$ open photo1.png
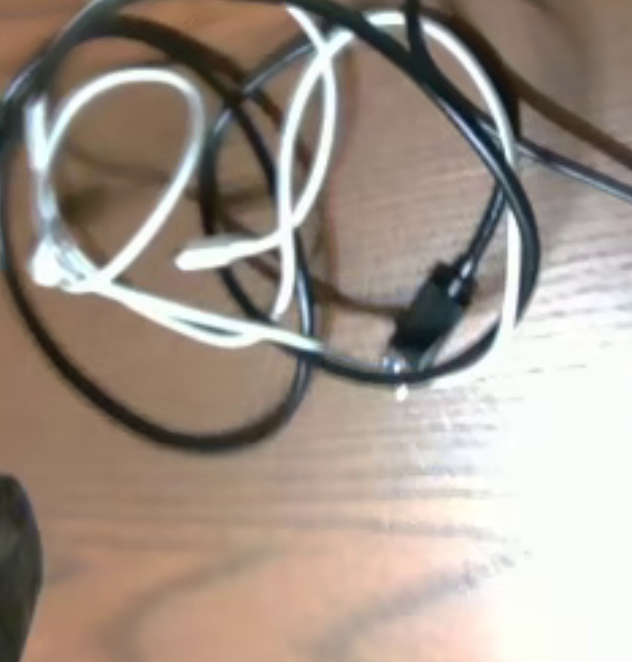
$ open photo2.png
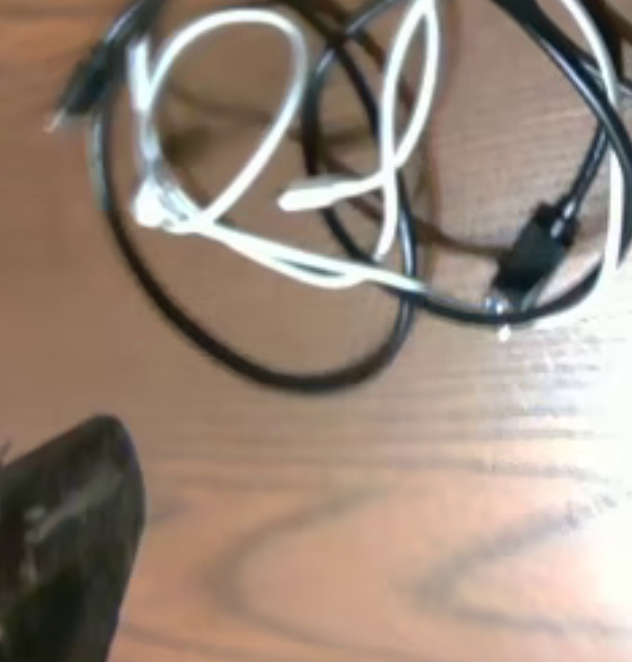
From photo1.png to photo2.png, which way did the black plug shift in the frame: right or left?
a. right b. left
a
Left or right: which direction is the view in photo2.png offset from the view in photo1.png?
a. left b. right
a
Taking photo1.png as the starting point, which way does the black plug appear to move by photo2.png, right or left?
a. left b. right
b
